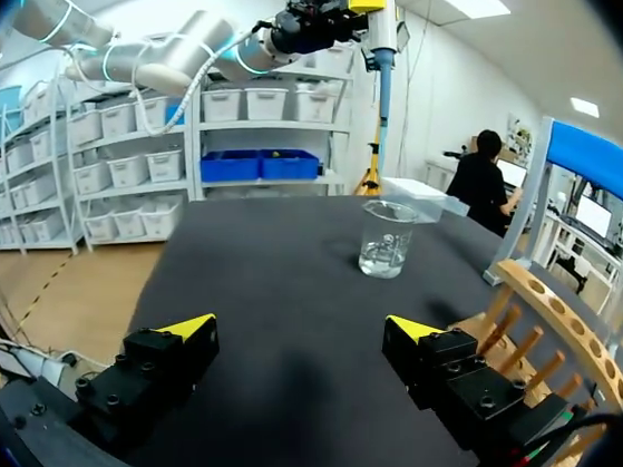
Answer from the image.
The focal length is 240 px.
### Estimate, in the real 3D scene, the distance from pixel x=294, y=100 to pixel x=129, y=229.
around 5.3 feet

### How far back is pixel x=417, y=177 relative to pixel x=390, y=126, as seen by the camera?
around 1.3 feet

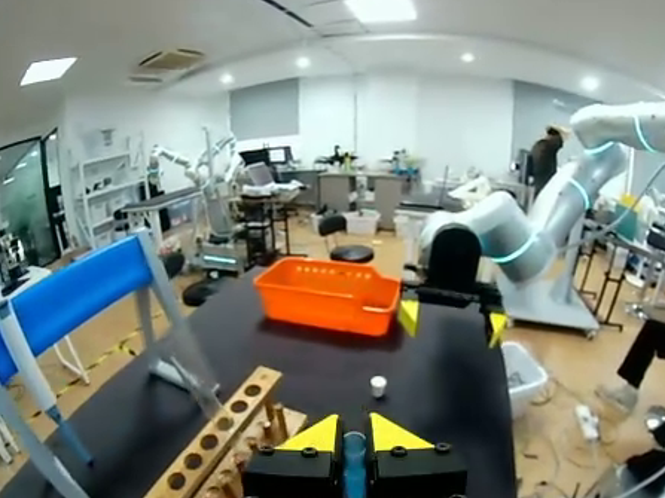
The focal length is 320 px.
### Estimate, in the real 3D scene, the distance from the little white stopper near x=377, y=387 to pixel x=229, y=91.
around 22.6 feet

### How far back is pixel x=229, y=91 relative to pixel x=557, y=223, as seen by the camera?
around 17.7 feet

